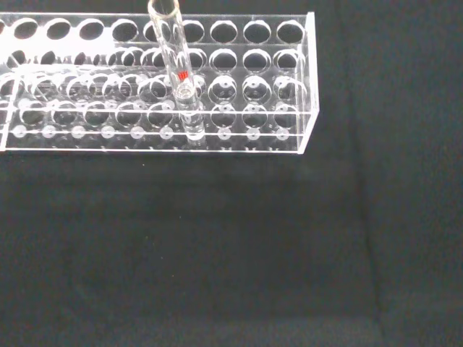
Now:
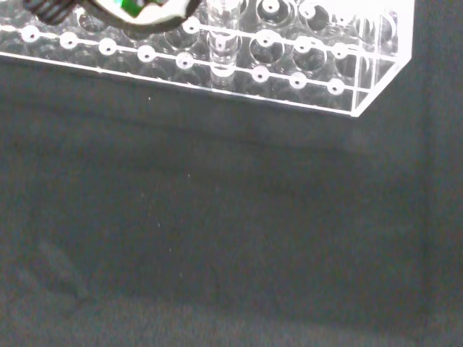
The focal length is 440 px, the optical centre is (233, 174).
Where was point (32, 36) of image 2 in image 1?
[50, 133]
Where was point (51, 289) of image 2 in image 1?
[86, 319]
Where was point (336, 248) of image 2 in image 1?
[300, 255]
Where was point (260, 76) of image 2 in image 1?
[224, 135]
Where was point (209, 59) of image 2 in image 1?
[184, 130]
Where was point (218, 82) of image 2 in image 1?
[194, 144]
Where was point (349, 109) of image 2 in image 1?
[296, 149]
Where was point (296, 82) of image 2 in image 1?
[253, 136]
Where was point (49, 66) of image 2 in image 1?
[65, 152]
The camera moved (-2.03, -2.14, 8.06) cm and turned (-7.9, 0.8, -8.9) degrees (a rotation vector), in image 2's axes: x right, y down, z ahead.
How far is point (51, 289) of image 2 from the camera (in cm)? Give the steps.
Match in image 1: (86, 319)
Lens distortion: small
With the camera's turn undone = (86, 319) rotated by (7.9, -0.8, 8.9) degrees = (68, 231)
Shift in y = 231 - 289 = -58 px
Pixels from centre = 231 - 174 = 57 px
Depth = (focal length × move down - pixels from centre × move ahead) / shift = (440 × (-2.14) - 57 × 8.06) / (-58) = (-941.6 - 459.42) / (-58) = -1401.02 / (-58) = 24.2 cm
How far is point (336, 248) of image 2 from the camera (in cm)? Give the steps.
Match in image 1: (300, 255)
Lens distortion: small
With the camera's turn undone = (300, 255) rotated by (7.9, -0.8, 8.9) degrees = (284, 202)
Shift in x = 284 - 336 = -52 px
Pixels from centre = 284 - 233 = 51 px
Depth = (focal length × move right - pixels from centre × move ahead) / shift = (440 × (-2.03) - 51 × 8.06) / (-52) = (-893.2 - 411.06) / (-52) = -1304.26 / (-52) = 25.1 cm
